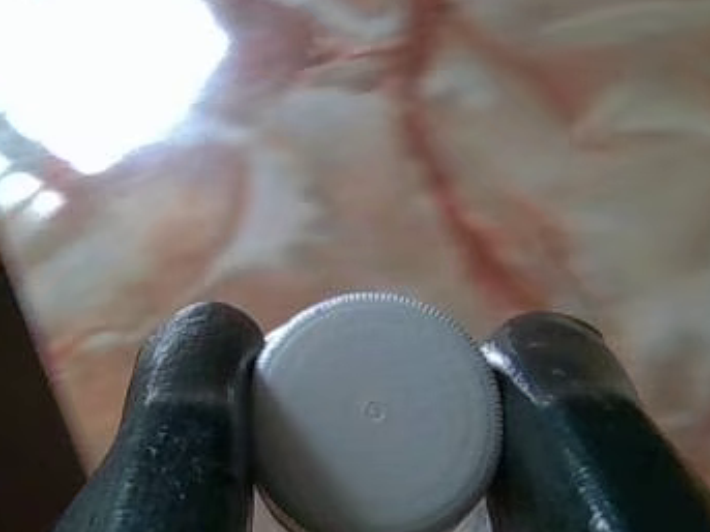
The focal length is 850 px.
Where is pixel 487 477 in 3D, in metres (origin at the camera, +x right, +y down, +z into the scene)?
(0.013, 0.021, 0.086)

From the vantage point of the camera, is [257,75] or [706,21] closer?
[706,21]

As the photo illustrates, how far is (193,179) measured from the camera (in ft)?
0.842

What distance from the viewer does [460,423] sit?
0.286 feet

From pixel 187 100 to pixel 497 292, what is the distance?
0.414 ft

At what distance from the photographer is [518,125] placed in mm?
223

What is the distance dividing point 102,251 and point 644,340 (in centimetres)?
15.9

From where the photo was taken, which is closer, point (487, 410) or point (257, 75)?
point (487, 410)

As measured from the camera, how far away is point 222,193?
250mm

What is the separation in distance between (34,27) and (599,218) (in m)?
0.232

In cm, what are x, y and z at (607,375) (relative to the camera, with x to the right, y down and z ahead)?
(2.5, 1.1, 8.4)

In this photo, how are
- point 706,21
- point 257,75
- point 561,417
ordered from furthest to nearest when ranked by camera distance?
point 257,75 > point 706,21 > point 561,417

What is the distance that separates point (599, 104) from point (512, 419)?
150 millimetres

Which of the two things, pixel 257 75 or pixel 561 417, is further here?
pixel 257 75

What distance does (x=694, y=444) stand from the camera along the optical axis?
17.5 centimetres

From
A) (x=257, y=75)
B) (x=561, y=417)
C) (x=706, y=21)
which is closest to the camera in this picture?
(x=561, y=417)

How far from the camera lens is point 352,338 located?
0.093m

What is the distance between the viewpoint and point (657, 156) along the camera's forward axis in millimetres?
206

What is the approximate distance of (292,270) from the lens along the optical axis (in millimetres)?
229

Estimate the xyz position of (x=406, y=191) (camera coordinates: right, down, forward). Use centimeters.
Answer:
(1.3, -2.0, 22.6)

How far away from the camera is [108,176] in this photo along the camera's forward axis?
0.271 m

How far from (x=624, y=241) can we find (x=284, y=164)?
9.8 centimetres
